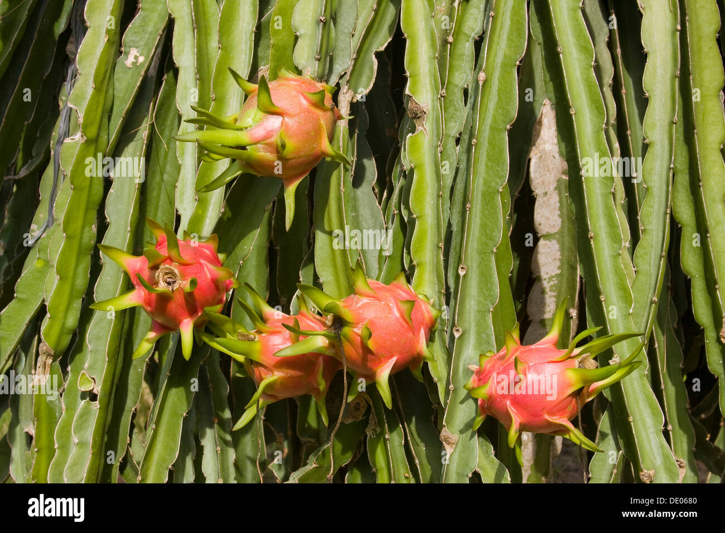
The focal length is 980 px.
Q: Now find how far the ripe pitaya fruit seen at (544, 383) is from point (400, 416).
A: 17.4 cm
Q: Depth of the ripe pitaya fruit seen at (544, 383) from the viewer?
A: 84.1 cm
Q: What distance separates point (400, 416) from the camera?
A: 95.8 cm
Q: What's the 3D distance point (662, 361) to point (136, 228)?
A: 55.5 cm
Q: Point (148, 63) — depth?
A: 103.4 cm
